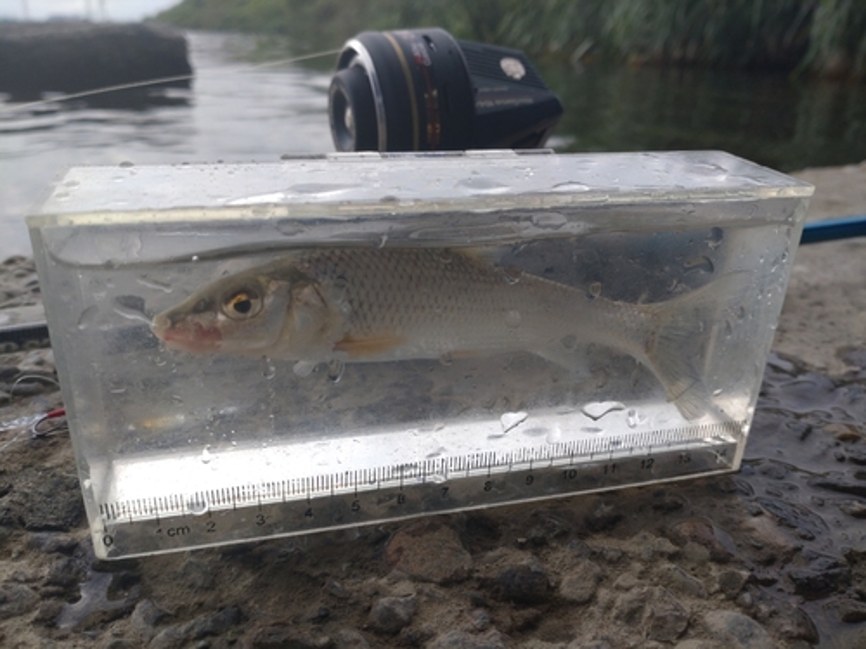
4 centimetres wide hole, the silver fish pass or not
A) Yes
B) No
A
In terms of depth, which comes first from the camera: the clear plastic measuring box or the fishing reel?
A) the fishing reel
B) the clear plastic measuring box
B
Figure out the length of the clear plastic measuring box.
A) 15.5 centimetres
B) 9.4 centimetres
A
How far is the ruler scale markings @ x=406, y=480 located from the wet stone @ x=430, y=552? Report lengths in centimeters.
1.7 centimetres.
The silver fish, length end to end?
A) 20.6 centimetres
B) 12.2 centimetres
C) 59.3 centimetres
D) 35.0 centimetres
B
